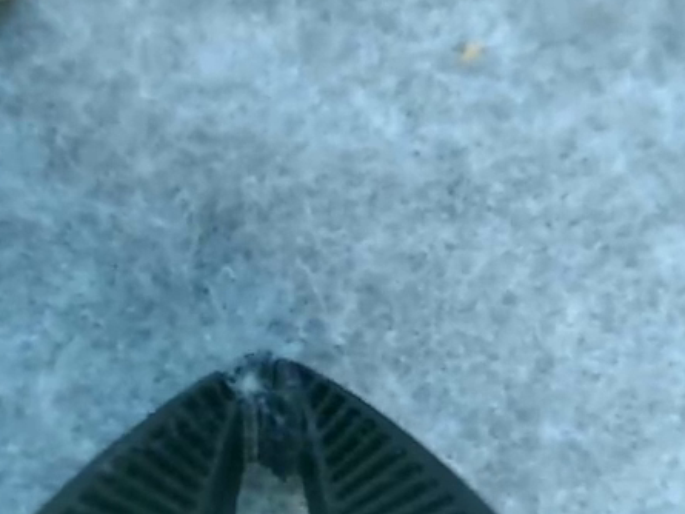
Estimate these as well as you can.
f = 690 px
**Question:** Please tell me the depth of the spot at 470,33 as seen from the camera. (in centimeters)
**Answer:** Roughly 11.3 centimeters from the viewpoint.

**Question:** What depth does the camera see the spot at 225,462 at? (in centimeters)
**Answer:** Roughly 10.2 centimeters from the viewpoint.

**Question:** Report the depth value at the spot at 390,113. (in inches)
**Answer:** I'd say 4.5 inches.

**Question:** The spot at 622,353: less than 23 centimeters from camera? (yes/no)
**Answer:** Yes.

